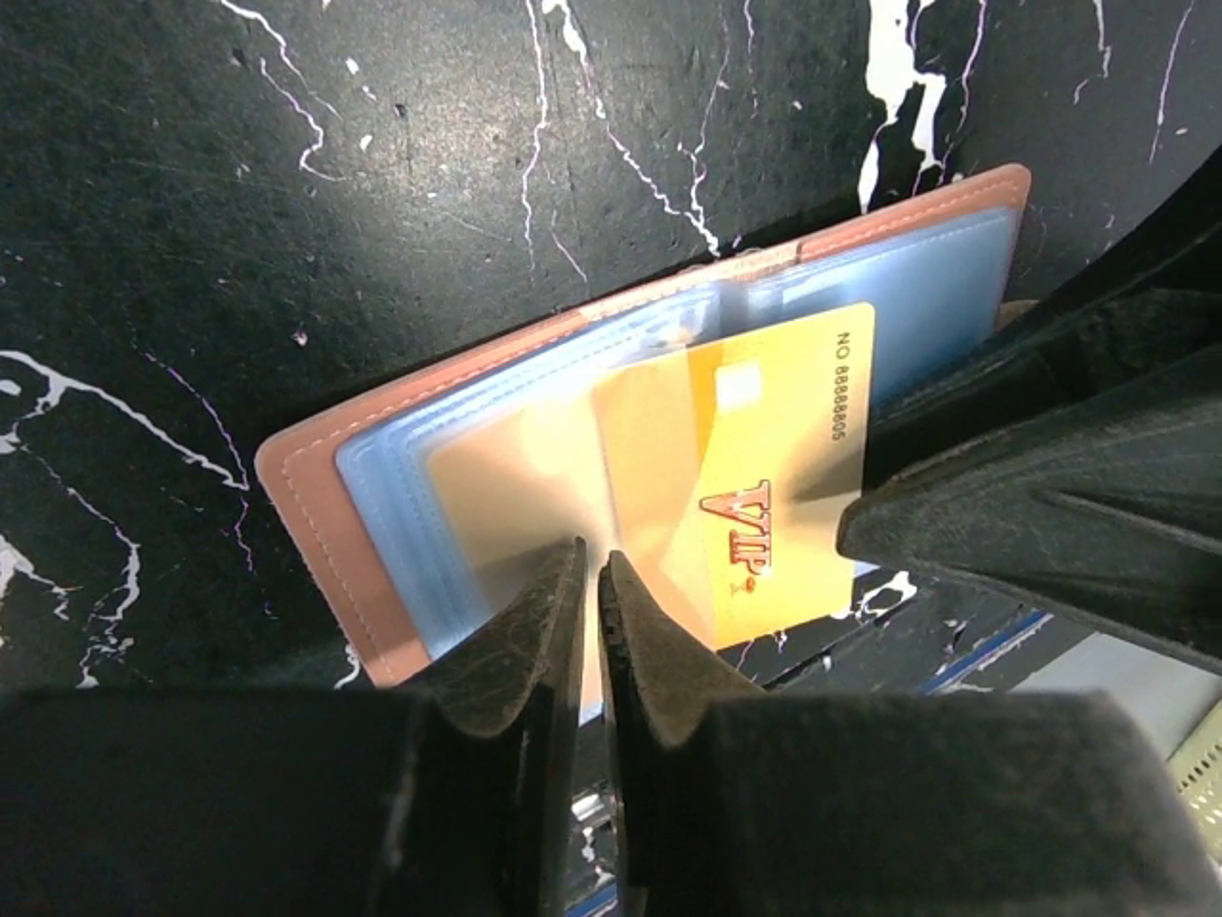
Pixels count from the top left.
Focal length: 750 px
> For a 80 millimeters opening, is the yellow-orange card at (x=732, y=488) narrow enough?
yes
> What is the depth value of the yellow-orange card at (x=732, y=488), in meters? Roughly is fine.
approx. 0.15 meters
